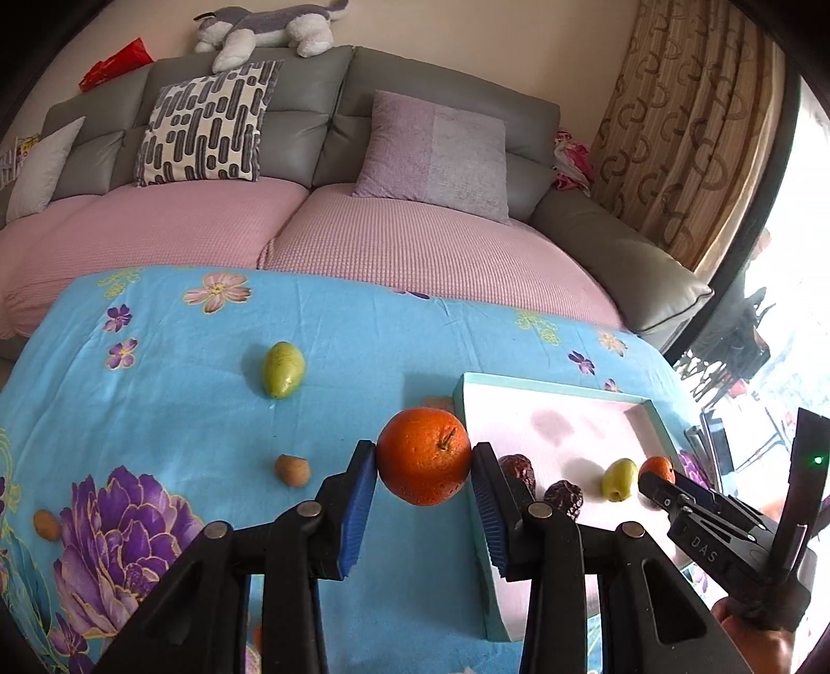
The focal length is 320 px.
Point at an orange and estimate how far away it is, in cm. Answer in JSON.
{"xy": [425, 454], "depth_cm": 10.7}
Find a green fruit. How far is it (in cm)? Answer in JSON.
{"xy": [284, 368], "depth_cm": 24.0}
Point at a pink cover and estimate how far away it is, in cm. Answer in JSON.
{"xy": [413, 247], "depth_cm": 50.7}
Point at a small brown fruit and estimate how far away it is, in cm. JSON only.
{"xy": [292, 469], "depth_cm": 19.2}
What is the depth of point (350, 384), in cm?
27.9
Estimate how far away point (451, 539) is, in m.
0.20
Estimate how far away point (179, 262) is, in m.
0.36
